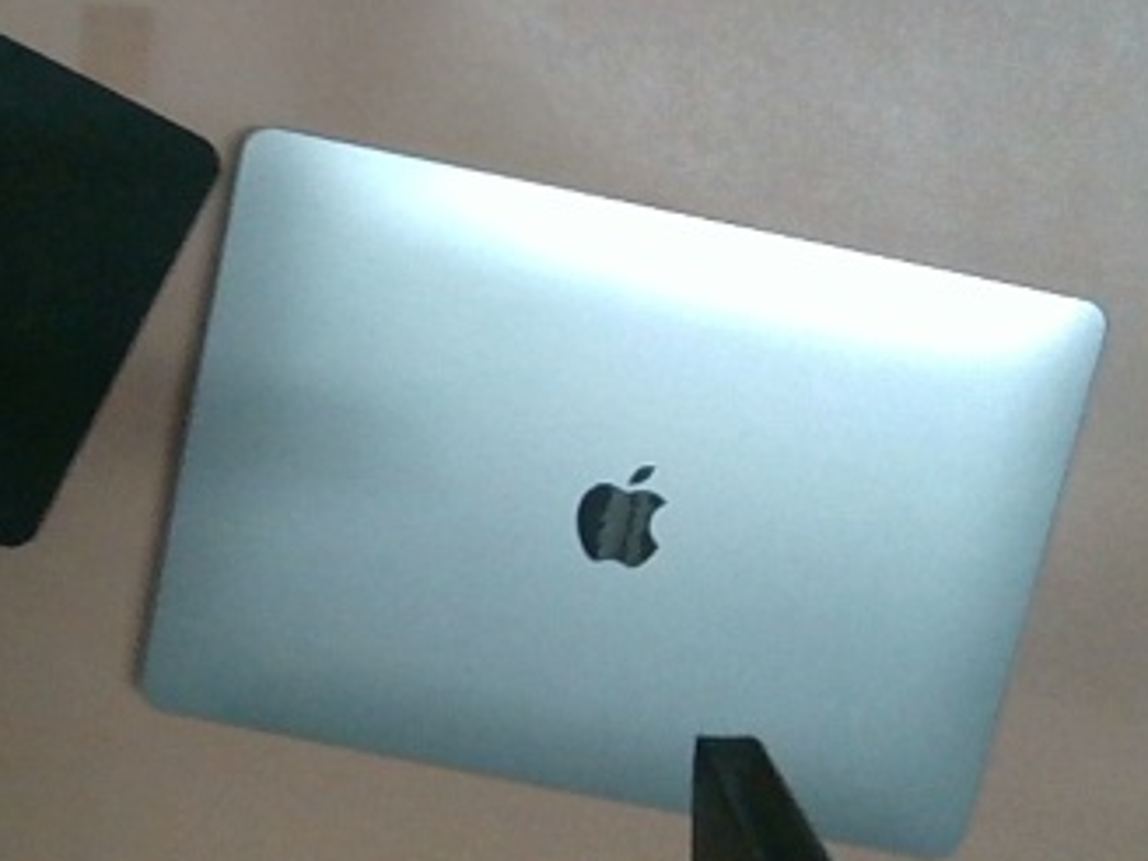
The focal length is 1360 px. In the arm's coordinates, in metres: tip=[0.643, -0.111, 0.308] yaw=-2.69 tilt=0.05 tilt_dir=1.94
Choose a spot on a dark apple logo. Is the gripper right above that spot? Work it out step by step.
Dark apple logo: pixel (610, 512)
Spot straight below the gripper: (360, 316)
Gap right in the picture: about 0.086 m
Gap up in the picture: about -0.071 m
Picture right, in the arm's axes = (cos(yaw), sin(yaw)) = (cos(-2.69), sin(-2.69)) = (-0.900, -0.436)
Picture up, in the arm's axes = (-sin(yaw), cos(yaw)) = (0.436, -0.900)
Move = gap right * picture right + gap up * picture up = 0.086 * (-0.900, -0.436) + (-0.071) * (0.436, -0.900) = (-0.108, 0.026) m
Target = tip + move = (0.643, -0.111) + (-0.108, 0.026) = (0.535, -0.085) m
Distance to move = sqrt((-0.108)^2 + 0.026^2) = 0.111 m
Lined up (within 0.02 m)? 0.111 >= 0.02, so no
